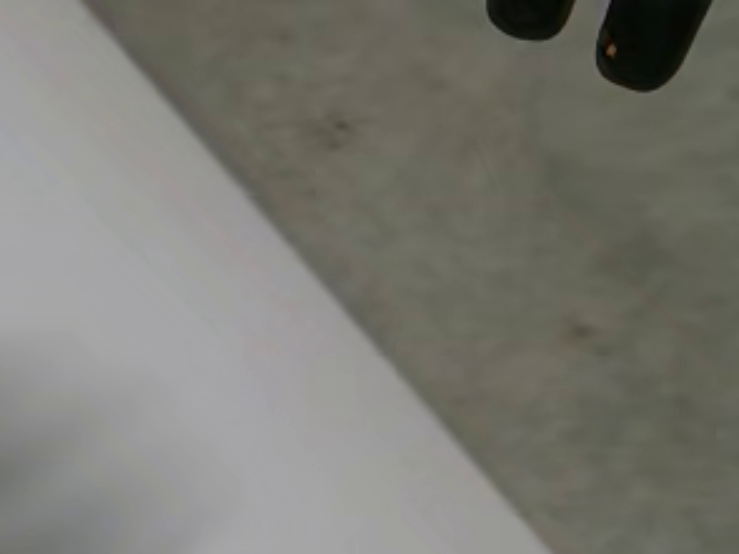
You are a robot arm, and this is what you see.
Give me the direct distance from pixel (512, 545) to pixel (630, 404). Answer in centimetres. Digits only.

11.7

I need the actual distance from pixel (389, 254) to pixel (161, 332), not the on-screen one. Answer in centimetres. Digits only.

27.4

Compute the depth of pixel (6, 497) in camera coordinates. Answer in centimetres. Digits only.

25.5

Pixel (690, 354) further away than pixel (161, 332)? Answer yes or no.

yes

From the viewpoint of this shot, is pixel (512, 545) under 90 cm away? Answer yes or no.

yes

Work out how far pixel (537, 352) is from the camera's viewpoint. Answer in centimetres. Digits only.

64.6

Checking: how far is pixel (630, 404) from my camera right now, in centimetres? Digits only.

63.9

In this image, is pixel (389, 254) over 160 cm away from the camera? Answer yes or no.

no

